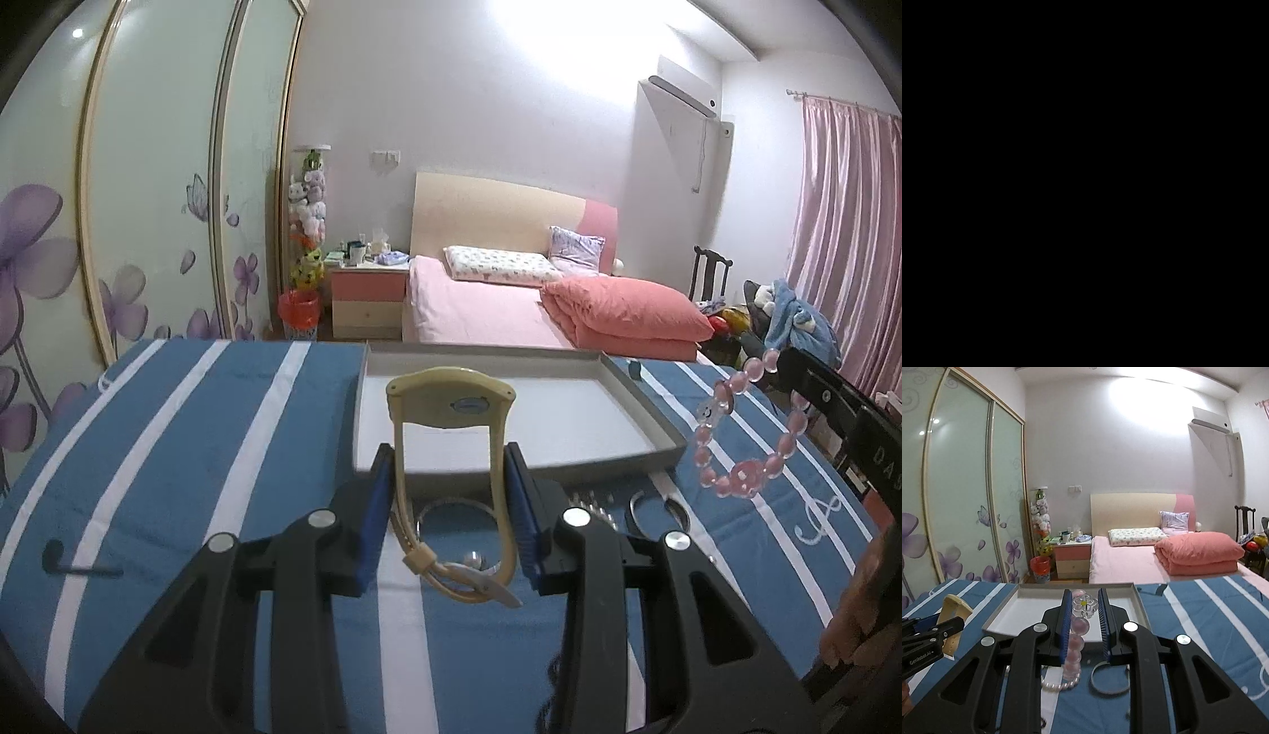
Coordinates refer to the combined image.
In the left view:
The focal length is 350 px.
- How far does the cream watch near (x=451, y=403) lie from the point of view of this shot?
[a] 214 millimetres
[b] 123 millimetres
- [b] 123 millimetres
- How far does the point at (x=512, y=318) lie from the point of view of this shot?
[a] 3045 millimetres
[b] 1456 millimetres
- [b] 1456 millimetres
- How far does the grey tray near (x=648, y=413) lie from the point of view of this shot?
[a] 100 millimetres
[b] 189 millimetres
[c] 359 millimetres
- [c] 359 millimetres
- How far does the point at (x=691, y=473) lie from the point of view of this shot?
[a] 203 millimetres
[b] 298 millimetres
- [b] 298 millimetres
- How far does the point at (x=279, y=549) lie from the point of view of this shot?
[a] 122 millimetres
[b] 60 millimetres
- [b] 60 millimetres
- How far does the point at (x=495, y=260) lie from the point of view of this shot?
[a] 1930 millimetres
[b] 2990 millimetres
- [a] 1930 millimetres
